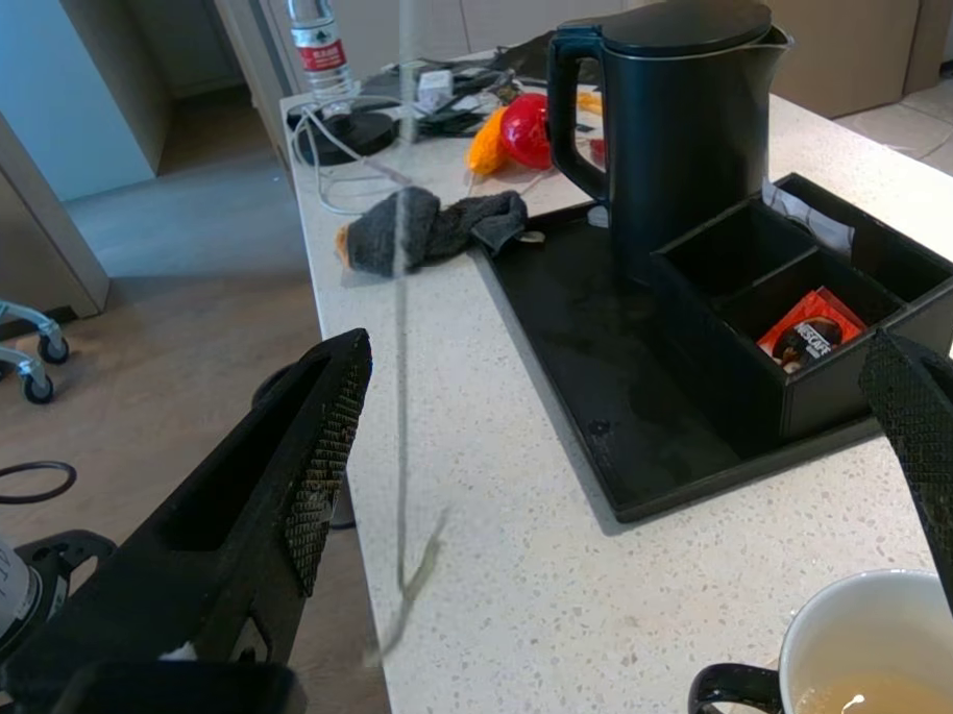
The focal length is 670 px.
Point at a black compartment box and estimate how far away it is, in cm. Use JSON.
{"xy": [744, 264], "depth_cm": 50.0}
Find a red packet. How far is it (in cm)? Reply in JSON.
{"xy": [819, 326], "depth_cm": 41.1}
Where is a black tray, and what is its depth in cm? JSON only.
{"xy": [665, 460], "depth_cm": 41.2}
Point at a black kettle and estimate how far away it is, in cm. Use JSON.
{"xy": [688, 53], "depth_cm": 43.4}
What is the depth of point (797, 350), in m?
0.41
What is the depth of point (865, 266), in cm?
41.5
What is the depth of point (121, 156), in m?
3.06
